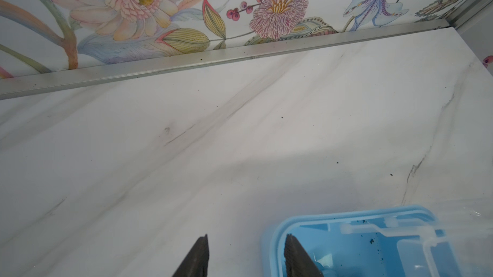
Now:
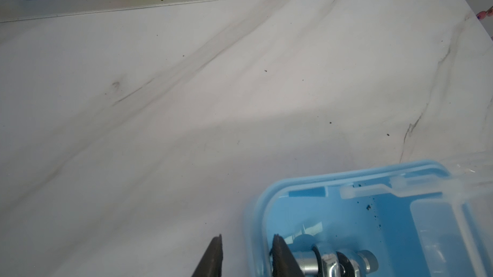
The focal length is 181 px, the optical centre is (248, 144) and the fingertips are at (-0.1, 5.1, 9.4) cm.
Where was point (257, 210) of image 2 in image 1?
[273, 239]
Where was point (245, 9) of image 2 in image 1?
[266, 66]
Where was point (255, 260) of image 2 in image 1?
out of view
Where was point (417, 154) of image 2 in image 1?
[420, 194]
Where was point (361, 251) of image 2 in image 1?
out of view
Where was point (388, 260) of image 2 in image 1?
out of view
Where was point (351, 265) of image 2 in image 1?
out of view
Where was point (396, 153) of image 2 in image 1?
[399, 192]
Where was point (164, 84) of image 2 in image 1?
[202, 128]
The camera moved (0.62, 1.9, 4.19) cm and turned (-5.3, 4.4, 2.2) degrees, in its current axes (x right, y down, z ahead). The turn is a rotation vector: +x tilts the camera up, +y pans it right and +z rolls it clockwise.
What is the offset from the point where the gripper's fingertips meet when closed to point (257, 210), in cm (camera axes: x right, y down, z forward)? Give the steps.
Same point in image 1: (273, 239)
Lens distortion: small
With the camera's turn undone = (273, 239) rotated by (5.3, -4.4, -2.2) degrees = (261, 217)
Shift in y = 217 − 210 = 7 px, too small to triangulate
Depth by eye ≈ 9.5 cm
Right of the camera ≈ 0.5 cm
Down from the camera ≈ 3.3 cm
Offset = (right, down, depth) − fingertips = (0.5, 3.3, 9.5) − (-0.1, 5.1, 9.4) = (0.6, -1.8, 0.1) cm
If I closed now, would that point be between the fingertips? maybe
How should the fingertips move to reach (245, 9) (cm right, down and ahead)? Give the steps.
Same point in image 1: (266, 66)
Lens distortion: small
With the camera's turn undone = (266, 66) rotated by (5.3, -4.4, -2.2) degrees = (249, 45)
Shift in y = 45 − 9 = 36 px
Pixels from centre = 45 − 144 = -99 px
Depth = (focal length × move down − pixels from centre × move ahead) / shift = (181 × 1.9 − (-99) × 4.19) / 36 = (343.9 − (-414.81)) / 36 = 758.71 / 36 = 21.1 cm
Right of the camera ≈ -0.3 cm
Down from the camera ≈ -14.8 cm
Offset = (right, down, depth) − fingertips = (-0.3, -14.8, 21.1) − (-0.1, 5.1, 9.4) = (-0.2, -19.9, 11.7) cm
If I closed now, would that point be between the fingertips? no
